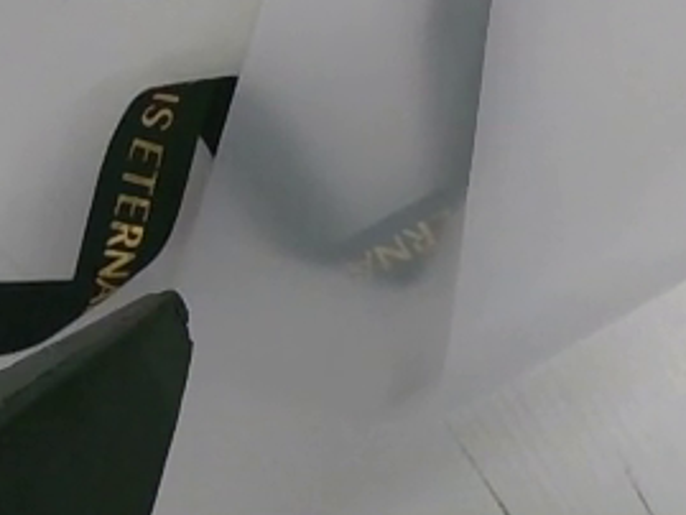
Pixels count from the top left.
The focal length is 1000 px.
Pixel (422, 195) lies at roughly 12.4 inches from the camera.
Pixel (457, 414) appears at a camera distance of 12.8 inches.
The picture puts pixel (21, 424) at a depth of 4.0 inches.
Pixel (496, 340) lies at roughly 12.5 inches from the camera.
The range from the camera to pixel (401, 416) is 12.9 inches.
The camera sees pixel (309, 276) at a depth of 12.9 inches.
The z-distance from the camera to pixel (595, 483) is 12.6 inches.
